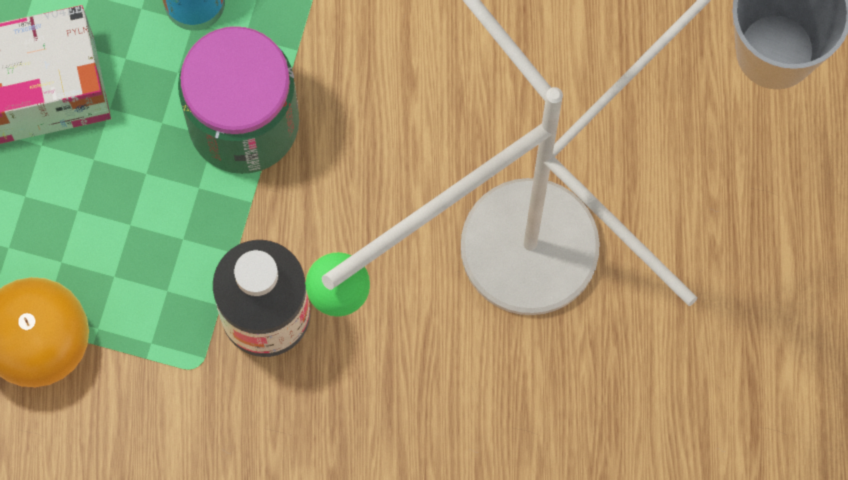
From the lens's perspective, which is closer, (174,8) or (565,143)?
(565,143)

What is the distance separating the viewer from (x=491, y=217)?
220.0cm

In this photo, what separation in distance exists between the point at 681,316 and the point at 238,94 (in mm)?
376

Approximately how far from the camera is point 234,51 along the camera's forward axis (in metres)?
2.121

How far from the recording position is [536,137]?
187.1cm

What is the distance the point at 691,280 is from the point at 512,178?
6.16 inches

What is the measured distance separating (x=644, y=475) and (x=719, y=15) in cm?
36.5

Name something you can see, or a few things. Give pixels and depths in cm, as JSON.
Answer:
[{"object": "ball", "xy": [342, 292], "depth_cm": 177.9}, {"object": "jar", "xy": [239, 100], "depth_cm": 211.2}]

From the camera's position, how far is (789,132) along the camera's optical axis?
2231 millimetres

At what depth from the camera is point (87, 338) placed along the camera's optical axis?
7.063 ft

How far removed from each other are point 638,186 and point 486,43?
0.162m

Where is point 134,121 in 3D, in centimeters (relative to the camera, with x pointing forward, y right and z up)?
(223.0, -22.2, 9.1)

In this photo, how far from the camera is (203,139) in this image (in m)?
2.152

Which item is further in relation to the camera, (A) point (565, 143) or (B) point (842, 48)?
(B) point (842, 48)

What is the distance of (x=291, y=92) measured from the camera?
83.97 inches

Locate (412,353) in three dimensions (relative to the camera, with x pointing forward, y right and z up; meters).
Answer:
(2.189, -0.009, -0.085)

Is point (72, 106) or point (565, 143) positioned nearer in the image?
point (565, 143)

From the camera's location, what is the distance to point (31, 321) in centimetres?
211.7
